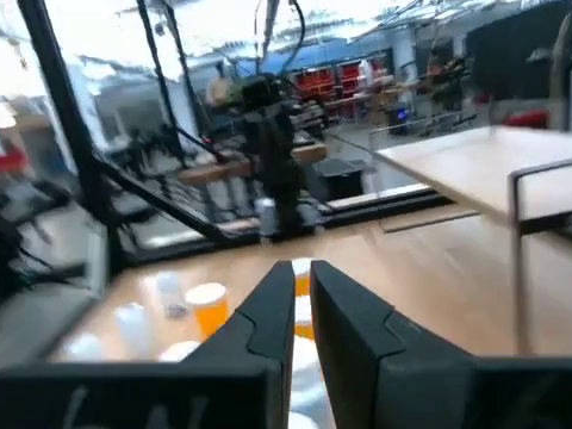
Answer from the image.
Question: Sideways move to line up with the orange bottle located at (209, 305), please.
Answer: Left by 8.2 cm

